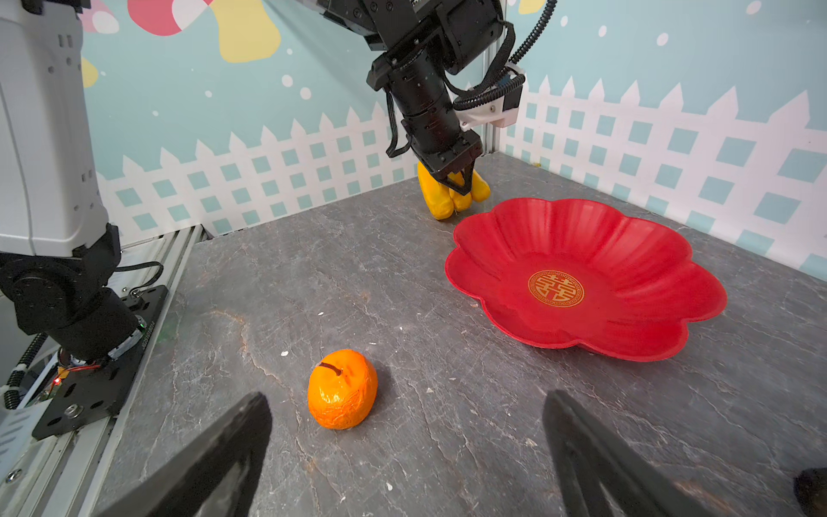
From the image, the width of the orange is estimated at 5.7 cm.
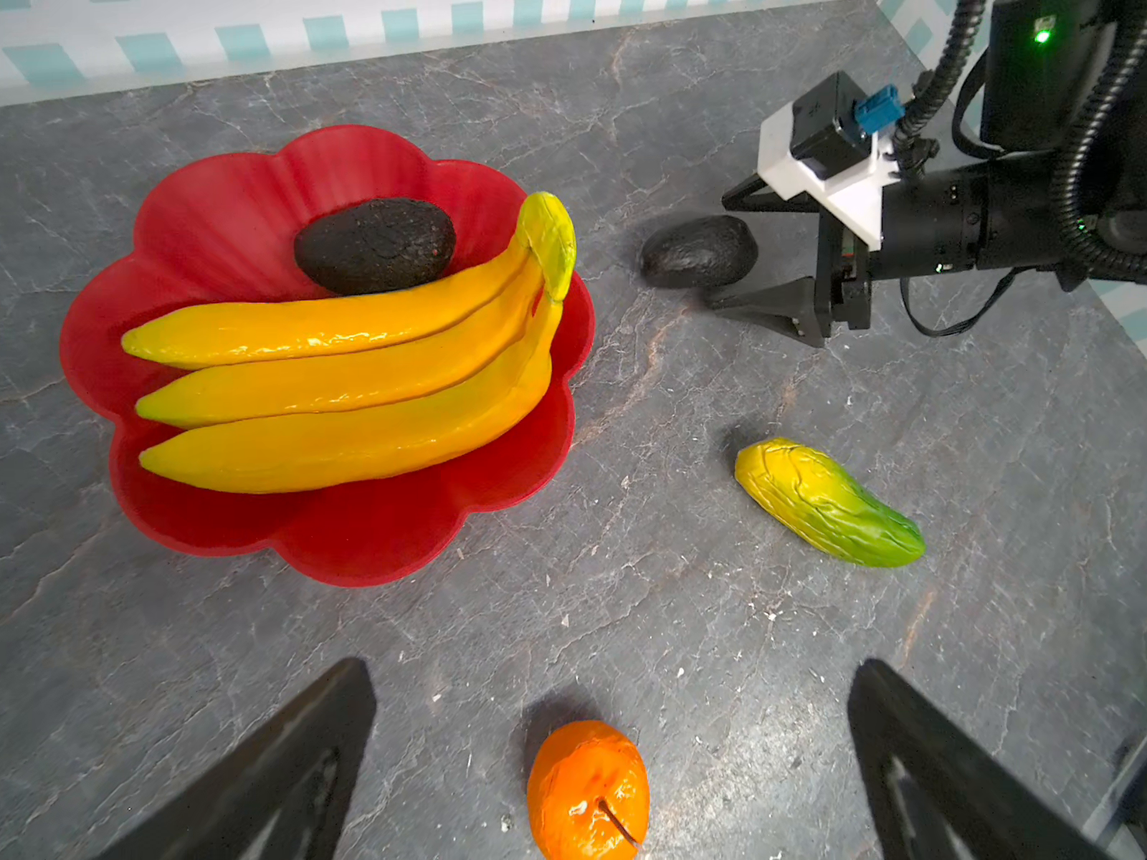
From the image, the width of the yellow-green fruit is estimated at 4.8 cm.
